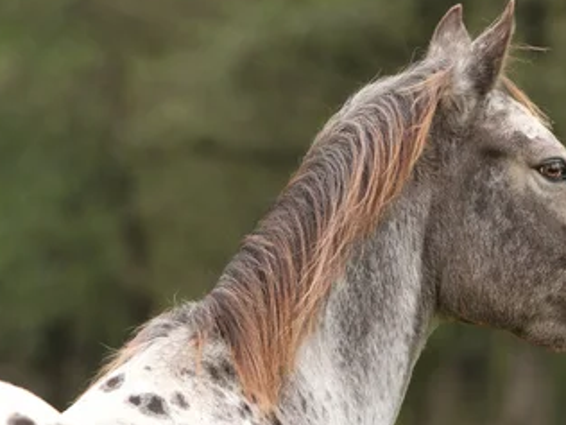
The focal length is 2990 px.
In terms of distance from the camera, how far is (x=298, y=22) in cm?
4164

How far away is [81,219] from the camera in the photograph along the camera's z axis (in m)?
52.0

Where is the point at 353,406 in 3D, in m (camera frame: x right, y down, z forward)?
(0.20, 0.54, 8.33)

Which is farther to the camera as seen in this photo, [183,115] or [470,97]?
[183,115]

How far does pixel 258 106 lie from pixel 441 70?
3499 centimetres

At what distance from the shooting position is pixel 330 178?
27.3 feet

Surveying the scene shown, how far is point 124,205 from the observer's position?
51801 millimetres

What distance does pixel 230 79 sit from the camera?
142 feet

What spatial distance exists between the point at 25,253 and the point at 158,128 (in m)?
6.11

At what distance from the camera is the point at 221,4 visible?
50.0 m

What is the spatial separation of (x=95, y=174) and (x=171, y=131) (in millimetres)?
6998

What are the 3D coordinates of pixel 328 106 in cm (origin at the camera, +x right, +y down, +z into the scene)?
(64, -147, 4171)

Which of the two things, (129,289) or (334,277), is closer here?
(334,277)

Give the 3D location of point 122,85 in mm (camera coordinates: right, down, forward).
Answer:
(-2791, -2214, 52116)

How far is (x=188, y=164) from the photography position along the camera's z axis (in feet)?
159

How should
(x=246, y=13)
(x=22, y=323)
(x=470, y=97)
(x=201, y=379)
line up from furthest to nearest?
1. (x=22, y=323)
2. (x=246, y=13)
3. (x=470, y=97)
4. (x=201, y=379)

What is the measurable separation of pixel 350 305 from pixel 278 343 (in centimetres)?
59

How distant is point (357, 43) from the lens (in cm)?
4203

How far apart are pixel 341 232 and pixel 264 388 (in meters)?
0.71

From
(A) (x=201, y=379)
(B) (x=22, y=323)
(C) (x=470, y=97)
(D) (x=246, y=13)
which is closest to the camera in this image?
(A) (x=201, y=379)

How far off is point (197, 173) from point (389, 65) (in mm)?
6708

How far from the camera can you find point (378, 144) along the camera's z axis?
8.44 m
